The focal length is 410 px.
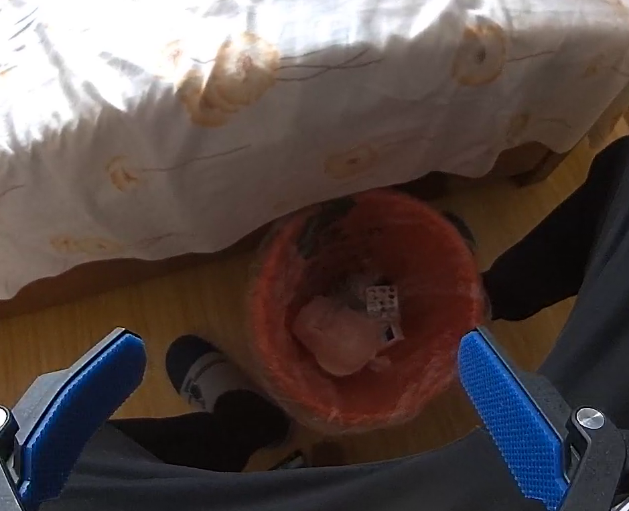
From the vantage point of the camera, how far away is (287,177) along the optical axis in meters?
0.441

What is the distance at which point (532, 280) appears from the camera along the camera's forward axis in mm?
518

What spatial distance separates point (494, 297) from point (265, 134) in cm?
44.3

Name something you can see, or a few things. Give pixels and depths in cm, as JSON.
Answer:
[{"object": "white flowered sheet", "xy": [195, 20], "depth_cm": 32.4}, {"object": "small printed carton", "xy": [382, 305], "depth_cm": 72.4}, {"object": "orange trash bin", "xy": [436, 248], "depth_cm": 58.4}, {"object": "crumpled pinkish wad", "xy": [339, 335], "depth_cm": 67.0}]

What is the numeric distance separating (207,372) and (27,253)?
0.383 meters

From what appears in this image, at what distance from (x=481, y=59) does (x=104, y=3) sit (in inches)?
15.84

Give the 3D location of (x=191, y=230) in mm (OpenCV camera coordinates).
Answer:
(-143, -29, 465)

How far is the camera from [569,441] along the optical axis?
6.8 centimetres

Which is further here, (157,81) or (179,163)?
(179,163)

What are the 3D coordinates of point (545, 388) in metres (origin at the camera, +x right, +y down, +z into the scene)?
(0.055, 0.032, 0.083)

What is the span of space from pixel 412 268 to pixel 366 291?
101mm

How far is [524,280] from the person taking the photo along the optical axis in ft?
1.757

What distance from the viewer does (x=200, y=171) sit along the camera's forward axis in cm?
37.4

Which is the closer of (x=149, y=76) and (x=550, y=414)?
(x=550, y=414)

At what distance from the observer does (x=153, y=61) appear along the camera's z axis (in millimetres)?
309

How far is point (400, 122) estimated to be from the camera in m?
0.410

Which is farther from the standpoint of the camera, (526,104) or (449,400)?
(449,400)

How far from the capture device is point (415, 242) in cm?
61.1
